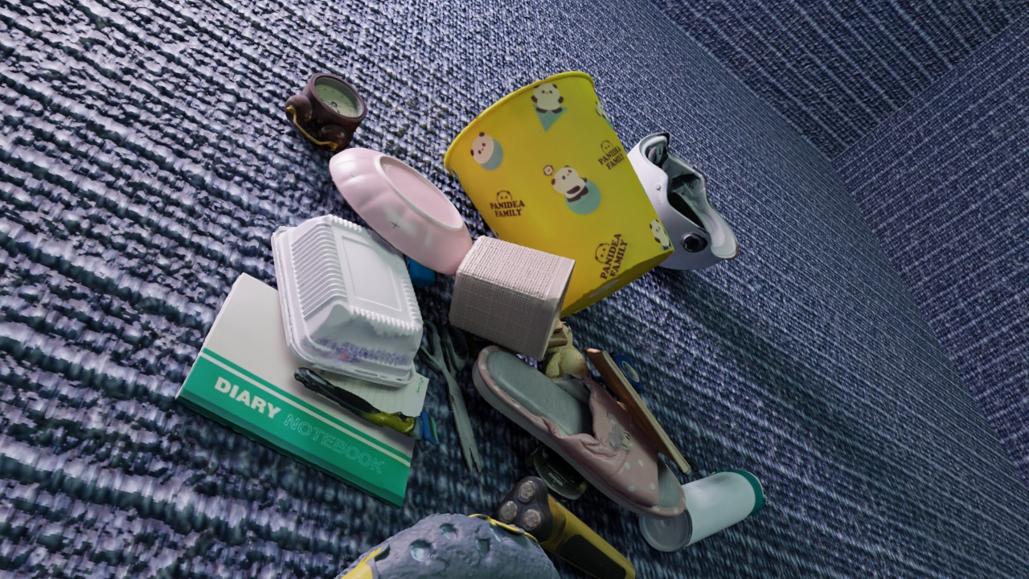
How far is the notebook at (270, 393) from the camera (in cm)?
65.4
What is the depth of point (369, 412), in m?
0.643
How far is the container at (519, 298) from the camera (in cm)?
79.2
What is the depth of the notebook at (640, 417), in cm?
86.2
